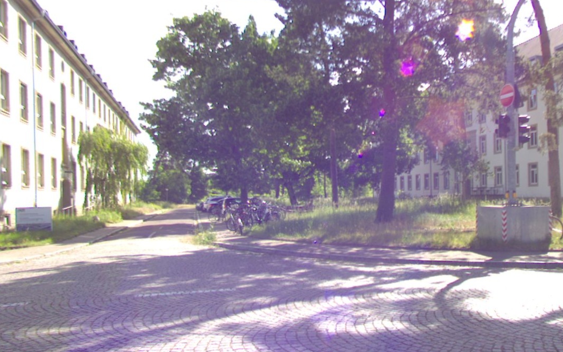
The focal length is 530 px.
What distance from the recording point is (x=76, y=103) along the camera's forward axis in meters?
43.0

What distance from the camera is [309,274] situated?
998 cm

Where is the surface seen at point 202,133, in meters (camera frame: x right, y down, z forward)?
(-4.58, -2.45, 31.70)

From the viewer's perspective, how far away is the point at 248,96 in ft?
97.9

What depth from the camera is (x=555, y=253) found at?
38.8 feet

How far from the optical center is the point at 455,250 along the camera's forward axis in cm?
1301

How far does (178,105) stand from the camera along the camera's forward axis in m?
32.7

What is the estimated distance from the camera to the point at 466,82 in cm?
2124

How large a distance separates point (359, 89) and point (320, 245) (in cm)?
500

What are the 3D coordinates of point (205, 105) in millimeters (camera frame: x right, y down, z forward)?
(-4147, -3830, 29969)

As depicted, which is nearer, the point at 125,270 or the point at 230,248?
the point at 125,270

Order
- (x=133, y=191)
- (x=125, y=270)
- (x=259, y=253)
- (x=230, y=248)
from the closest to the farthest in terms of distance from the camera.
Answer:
(x=125, y=270) < (x=259, y=253) < (x=230, y=248) < (x=133, y=191)

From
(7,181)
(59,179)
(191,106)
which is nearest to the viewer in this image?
(7,181)

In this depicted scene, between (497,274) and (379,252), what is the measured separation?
4.10 meters

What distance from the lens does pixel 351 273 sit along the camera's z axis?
400 inches

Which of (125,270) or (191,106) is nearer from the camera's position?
(125,270)

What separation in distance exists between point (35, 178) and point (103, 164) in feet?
31.7

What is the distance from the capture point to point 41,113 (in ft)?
110

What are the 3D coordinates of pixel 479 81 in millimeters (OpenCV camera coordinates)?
(7935, -3691, 20537)

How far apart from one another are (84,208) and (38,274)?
3205cm

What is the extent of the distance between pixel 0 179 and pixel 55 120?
438 inches

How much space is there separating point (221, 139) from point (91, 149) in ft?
46.4

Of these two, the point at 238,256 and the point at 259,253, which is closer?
the point at 238,256
